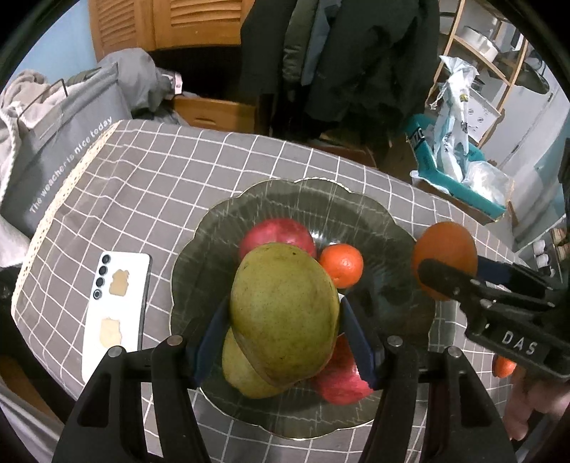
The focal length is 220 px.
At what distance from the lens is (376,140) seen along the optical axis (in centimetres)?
65.5

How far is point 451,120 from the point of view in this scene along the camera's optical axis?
0.344m

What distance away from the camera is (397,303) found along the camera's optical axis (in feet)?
0.669

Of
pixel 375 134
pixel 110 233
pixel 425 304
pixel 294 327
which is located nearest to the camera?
pixel 294 327

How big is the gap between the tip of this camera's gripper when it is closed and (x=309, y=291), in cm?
3.9

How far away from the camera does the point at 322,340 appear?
0.092 meters

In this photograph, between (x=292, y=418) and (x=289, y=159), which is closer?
(x=292, y=418)

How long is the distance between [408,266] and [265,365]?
181 millimetres

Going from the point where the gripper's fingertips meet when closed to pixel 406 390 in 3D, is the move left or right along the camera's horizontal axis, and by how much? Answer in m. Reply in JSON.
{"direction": "right", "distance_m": 0.037}

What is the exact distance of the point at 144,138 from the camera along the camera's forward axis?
0.884ft

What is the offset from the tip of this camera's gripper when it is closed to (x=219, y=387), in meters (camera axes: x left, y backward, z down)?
(0.050, -0.006, 0.080)

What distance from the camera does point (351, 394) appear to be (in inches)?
4.97

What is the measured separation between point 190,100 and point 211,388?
0.809m

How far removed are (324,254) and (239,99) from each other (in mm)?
646

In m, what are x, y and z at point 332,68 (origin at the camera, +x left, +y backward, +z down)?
(-0.098, -0.331, -0.345)

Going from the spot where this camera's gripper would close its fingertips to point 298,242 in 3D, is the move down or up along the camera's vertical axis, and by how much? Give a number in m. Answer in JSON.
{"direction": "up", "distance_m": 0.033}

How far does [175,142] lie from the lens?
10.73 inches

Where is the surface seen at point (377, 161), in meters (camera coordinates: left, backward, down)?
(-0.311, -0.642, -0.261)

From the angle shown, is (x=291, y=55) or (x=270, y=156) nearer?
(x=270, y=156)

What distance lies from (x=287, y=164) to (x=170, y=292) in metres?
0.211

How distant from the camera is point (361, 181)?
10.89 inches

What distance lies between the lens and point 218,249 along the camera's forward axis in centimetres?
22.0

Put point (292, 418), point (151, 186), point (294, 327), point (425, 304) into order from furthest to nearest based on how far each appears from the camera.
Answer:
point (151, 186), point (425, 304), point (292, 418), point (294, 327)

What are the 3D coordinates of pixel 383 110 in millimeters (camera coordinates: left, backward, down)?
(-261, -457, -341)

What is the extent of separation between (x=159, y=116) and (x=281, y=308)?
76.5 centimetres
